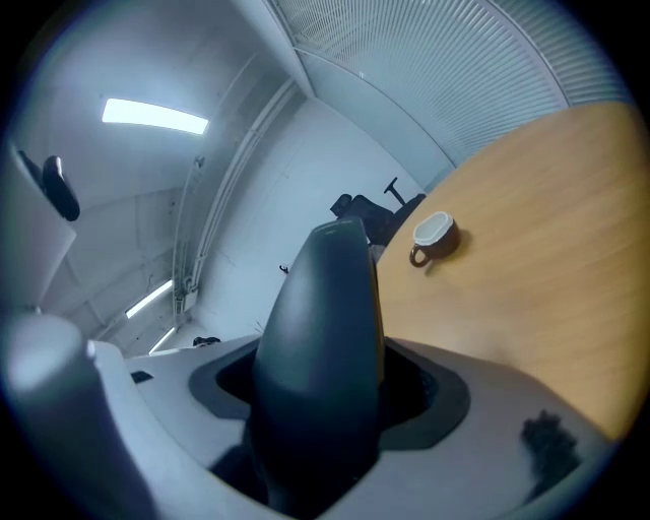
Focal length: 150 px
1. So how far away from us is pixel column 249, row 299 in this picture?
[a] 7.3 ft
[b] 12.2 ft
b
2. Pixel column 291, row 250: how much farther than pixel column 326, row 197?
[a] 0.5 ft
[b] 2.9 ft
[c] 0.9 ft
[d] 1.7 ft
d
3. distance pixel column 230, row 226 and pixel column 210, row 203
[a] 4.7 ft
[b] 2.1 ft
b
